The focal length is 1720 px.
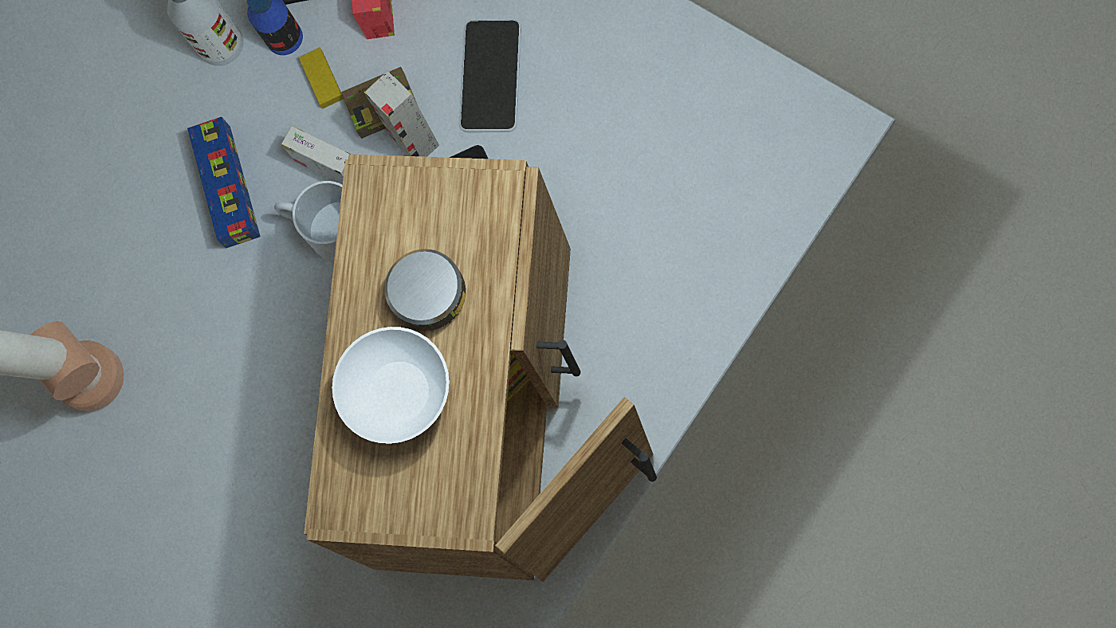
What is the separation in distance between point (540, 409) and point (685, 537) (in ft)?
2.61

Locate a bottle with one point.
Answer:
(275, 25)

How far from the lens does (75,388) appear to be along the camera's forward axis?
85.07 inches

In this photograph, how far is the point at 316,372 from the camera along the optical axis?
2.23m

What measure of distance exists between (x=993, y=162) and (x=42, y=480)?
1679mm

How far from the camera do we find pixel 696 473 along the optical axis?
9.549 feet

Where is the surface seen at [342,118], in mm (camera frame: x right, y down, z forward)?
(-290, -263, 2312)

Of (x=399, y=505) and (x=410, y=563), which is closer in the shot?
(x=399, y=505)

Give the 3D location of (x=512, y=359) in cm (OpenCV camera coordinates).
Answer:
(-5.5, 5.5, 205.2)

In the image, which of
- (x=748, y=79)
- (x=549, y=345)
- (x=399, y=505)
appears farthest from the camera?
(x=748, y=79)

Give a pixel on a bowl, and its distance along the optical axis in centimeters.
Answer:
(390, 385), 186.5 centimeters

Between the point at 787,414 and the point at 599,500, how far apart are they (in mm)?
925

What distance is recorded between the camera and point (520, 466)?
2157mm

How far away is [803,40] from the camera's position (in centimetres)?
307.5

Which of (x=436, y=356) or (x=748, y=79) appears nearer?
(x=436, y=356)

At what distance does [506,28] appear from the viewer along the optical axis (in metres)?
2.31

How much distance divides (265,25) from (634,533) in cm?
111.4

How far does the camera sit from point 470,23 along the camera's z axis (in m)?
2.31

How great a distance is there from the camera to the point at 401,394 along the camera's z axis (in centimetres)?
186.1
